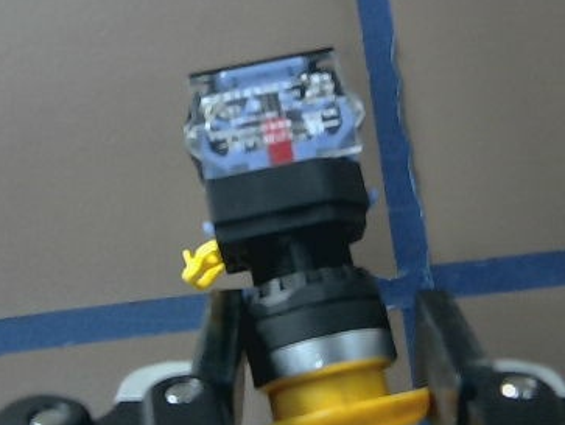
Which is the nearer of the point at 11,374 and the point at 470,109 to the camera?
the point at 11,374

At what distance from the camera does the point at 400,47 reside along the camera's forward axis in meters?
0.202

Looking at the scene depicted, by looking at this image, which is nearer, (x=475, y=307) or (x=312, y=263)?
(x=312, y=263)

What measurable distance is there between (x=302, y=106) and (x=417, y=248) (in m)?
0.049

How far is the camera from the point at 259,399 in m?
0.161

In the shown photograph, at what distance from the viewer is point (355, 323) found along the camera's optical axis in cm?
13.9

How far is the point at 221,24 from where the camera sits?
0.667ft

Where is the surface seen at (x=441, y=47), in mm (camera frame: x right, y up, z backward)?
(45, 46, -202)

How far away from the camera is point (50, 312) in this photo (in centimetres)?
17.2

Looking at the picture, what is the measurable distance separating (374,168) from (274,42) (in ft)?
0.152

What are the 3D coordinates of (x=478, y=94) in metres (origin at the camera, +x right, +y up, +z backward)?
(0.053, 0.032, -0.197)

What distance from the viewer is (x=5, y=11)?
20.4 cm

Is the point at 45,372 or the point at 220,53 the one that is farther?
the point at 220,53

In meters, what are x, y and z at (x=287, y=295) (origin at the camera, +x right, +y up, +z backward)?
(0.001, -0.016, -0.140)

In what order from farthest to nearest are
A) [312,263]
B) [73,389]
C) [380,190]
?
[380,190]
[73,389]
[312,263]

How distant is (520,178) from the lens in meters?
0.188

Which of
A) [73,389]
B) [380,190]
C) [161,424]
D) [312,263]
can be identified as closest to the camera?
[161,424]

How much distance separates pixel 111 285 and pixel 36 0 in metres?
0.089

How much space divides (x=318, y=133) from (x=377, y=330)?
42mm

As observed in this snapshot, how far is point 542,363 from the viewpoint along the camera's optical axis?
170 mm

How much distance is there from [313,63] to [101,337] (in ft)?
0.260

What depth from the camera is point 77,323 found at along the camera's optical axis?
172 mm

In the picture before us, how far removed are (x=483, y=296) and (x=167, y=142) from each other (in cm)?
8.8
